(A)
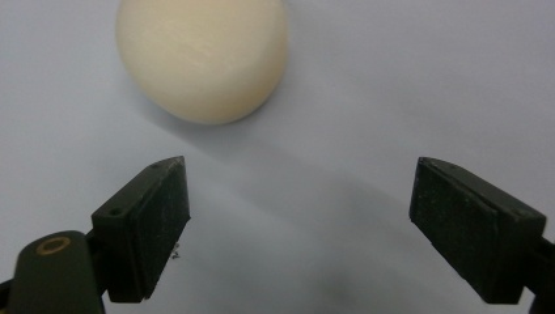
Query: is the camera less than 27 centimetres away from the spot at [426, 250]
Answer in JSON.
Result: {"result": true}
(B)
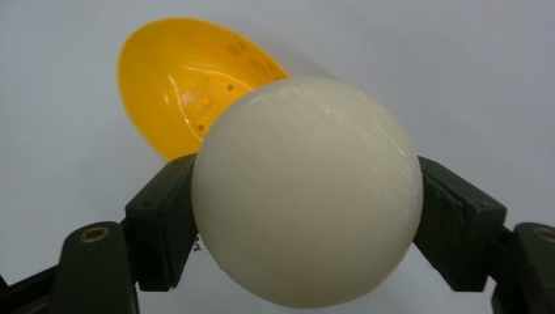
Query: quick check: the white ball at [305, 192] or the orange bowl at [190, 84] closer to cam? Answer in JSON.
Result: {"result": "white ball"}
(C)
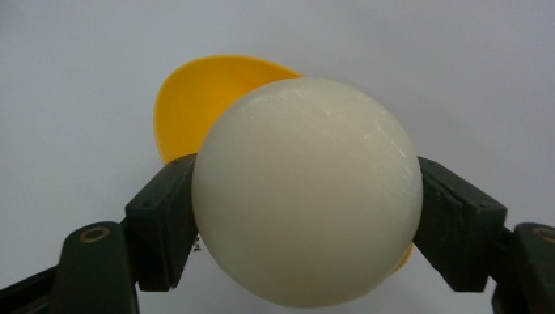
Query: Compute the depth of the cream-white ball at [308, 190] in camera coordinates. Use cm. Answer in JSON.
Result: {"result_cm": 7.6}
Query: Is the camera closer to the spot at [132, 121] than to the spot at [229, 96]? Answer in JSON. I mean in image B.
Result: {"result": true}
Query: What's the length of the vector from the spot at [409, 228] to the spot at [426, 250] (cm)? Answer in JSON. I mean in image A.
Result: {"result_cm": 1.1}
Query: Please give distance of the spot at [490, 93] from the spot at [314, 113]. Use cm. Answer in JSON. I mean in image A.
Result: {"result_cm": 7.9}
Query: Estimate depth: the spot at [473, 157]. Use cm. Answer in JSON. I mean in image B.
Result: {"result_cm": 17.8}
